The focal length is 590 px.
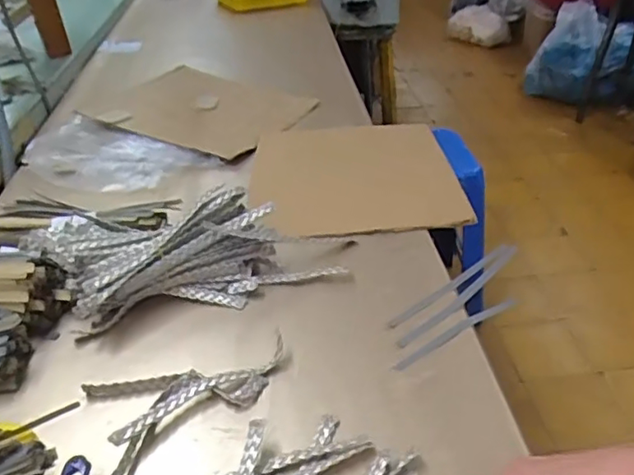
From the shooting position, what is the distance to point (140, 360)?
0.540m

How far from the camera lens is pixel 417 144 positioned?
3.047ft

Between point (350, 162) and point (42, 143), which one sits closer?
point (42, 143)

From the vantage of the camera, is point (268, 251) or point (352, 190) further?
point (352, 190)

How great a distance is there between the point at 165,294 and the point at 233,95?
0.531 m

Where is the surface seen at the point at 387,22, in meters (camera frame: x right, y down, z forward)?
(0.265, -0.805, 2.204)

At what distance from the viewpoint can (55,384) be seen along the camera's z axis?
1.709 ft

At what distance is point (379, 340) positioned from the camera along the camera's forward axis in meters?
0.540

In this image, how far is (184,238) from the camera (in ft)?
1.928

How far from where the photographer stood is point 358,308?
1.881ft

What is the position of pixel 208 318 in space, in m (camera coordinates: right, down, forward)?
(-0.103, 0.077, 0.573)

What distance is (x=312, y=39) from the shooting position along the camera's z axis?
4.398 feet

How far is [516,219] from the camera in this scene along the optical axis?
1.726 metres

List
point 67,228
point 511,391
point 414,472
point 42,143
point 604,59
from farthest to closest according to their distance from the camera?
point 604,59 → point 511,391 → point 42,143 → point 67,228 → point 414,472

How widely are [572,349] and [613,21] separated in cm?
161.0

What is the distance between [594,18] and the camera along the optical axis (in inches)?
99.54

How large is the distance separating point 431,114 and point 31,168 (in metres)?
2.152

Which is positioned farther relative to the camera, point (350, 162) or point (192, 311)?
point (350, 162)

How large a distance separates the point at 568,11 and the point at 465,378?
2.511 m

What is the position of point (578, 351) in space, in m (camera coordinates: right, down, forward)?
(0.672, 0.293, 1.481)

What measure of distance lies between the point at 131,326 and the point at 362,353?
21.9cm

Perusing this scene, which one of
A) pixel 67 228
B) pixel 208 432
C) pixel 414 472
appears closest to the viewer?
pixel 414 472

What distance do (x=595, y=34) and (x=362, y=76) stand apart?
3.458 feet
